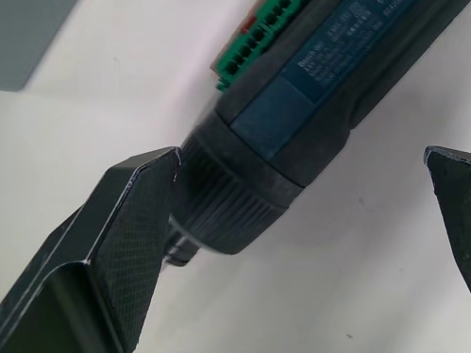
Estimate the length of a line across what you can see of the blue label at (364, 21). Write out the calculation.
True span ≈ 1.5 cm
Opposite edges: (342, 1), (381, 37)
Apparent span = √((381 − 342)² + (37 − 1)²) = 53 px
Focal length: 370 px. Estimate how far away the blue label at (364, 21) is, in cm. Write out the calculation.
Distance from the camera = focal length × true span / apparent span = 370 × 1.5 / 53 = 10.5 cm
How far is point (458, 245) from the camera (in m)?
0.09
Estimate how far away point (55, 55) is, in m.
0.15
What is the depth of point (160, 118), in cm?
14.3
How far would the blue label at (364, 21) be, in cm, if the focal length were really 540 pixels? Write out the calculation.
Distance from the camera = focal length × true span / apparent span = 540 × 1.5 / 53 = 15.3 cm
